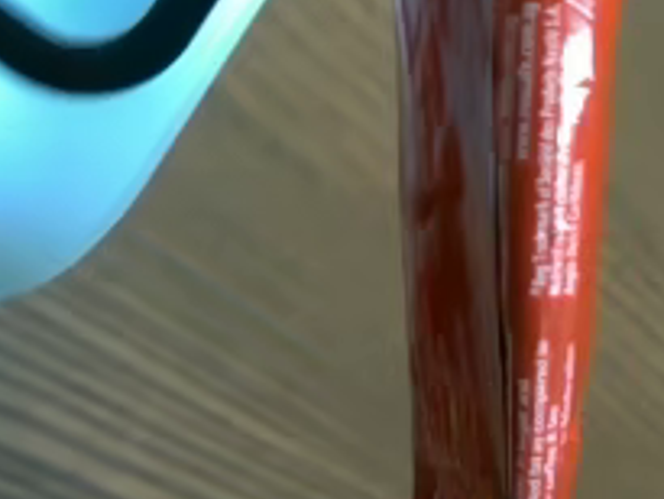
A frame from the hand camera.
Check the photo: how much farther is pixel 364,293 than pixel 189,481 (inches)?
1.5 in
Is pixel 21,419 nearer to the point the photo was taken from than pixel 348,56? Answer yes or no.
yes
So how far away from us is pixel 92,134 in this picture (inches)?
5.1 in
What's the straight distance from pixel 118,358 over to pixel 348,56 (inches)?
3.6 in
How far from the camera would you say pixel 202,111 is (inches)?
8.7 in
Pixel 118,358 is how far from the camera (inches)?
8.1 in
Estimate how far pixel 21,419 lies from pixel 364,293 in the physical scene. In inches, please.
3.4 in
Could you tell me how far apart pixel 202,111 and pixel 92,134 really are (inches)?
3.7 in
